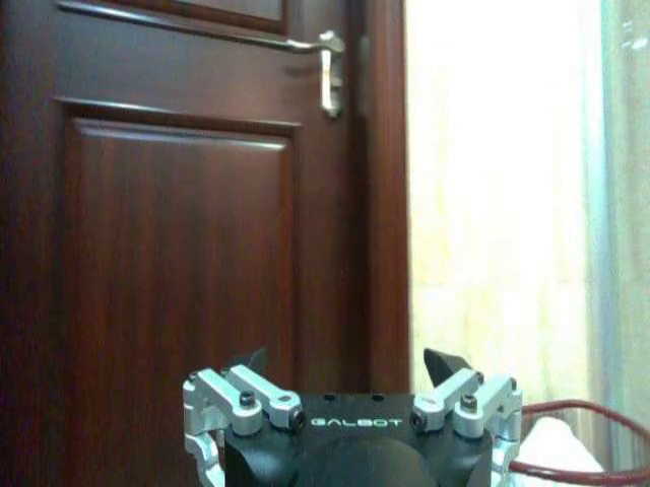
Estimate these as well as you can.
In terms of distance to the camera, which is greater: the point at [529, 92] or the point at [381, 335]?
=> point at [529, 92]
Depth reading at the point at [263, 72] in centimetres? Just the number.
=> 58.5
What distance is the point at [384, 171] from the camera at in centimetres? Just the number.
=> 57.5
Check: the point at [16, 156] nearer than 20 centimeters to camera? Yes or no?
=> No.
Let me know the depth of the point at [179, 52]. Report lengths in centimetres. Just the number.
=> 54.0
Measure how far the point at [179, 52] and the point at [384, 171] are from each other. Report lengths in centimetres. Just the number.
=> 37.3
